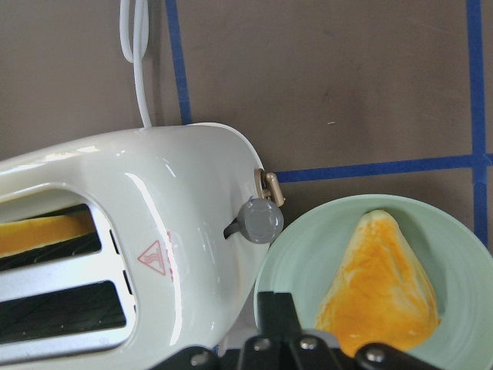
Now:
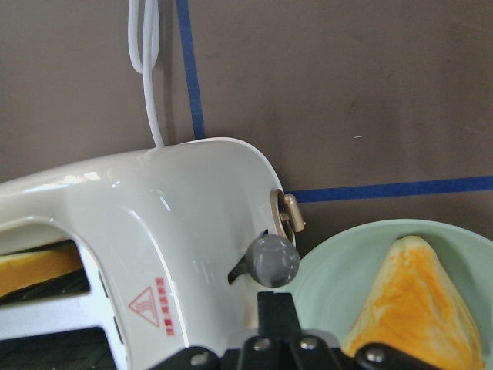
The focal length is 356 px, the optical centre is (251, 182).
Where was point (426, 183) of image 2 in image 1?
[389, 164]
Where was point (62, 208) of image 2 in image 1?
[78, 175]
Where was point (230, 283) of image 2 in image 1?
[226, 238]
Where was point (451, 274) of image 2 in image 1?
[411, 244]
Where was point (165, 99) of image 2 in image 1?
[153, 87]
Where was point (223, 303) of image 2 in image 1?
[220, 254]
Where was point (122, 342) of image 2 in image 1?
[130, 292]
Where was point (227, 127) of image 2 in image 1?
[213, 114]
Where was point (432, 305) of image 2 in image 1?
[394, 268]
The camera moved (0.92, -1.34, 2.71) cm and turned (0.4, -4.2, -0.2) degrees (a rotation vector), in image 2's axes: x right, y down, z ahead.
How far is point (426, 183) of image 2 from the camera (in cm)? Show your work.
Same point in image 1: (389, 164)
Lens distortion: small
Corrected for the turn = (389, 164) rotated by (-0.4, 4.2, 0.2) degrees = (420, 166)
Parallax in y = 166 - 183 = -17 px
Pixels from centre = 166 - 182 = -16 px
Depth = (focal length * move down - pixels from centre * move ahead) / parallax = (356 * (-1.34) - (-16) * 2.71) / (-17) = (-477.04 - (-43.36)) / (-17) = -433.68 / (-17) = 25.5 cm
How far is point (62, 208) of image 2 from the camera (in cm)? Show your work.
Same point in image 1: (78, 175)
Lens distortion: small
Corrected for the turn = (78, 175) rotated by (-0.4, 4.2, 0.2) degrees = (109, 177)
Parallax in x = 109 - 62 = 47 px
Pixels from centre = 109 - 251 = -142 px
Depth = (focal length * move right - pixels from centre * move ahead) / parallax = (356 * 0.92 - (-142) * 2.71) / 47 = (327.52 - (-384.82)) / 47 = 712.34 / 47 = 15.2 cm
